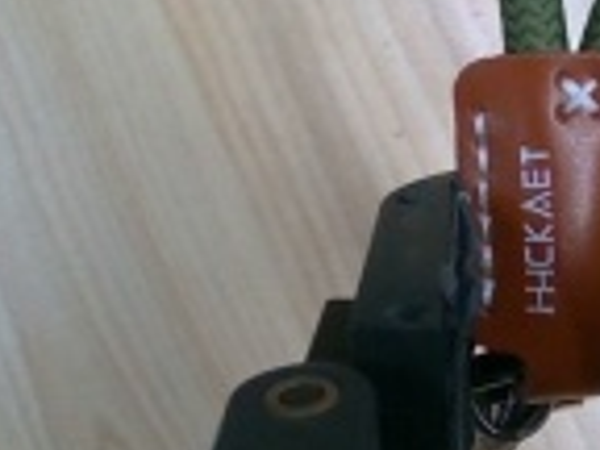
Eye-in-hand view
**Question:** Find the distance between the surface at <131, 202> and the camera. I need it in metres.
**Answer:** About 0.248 m.

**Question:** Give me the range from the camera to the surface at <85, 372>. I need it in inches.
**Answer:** About 9.8 in.

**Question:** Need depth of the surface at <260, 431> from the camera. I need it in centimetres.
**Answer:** About 6.8 cm.

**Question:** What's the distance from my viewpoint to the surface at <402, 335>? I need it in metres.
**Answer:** About 0.074 m.

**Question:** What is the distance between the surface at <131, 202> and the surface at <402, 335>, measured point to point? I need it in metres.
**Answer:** About 0.182 m.

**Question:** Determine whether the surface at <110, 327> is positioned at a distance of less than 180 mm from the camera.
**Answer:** No.

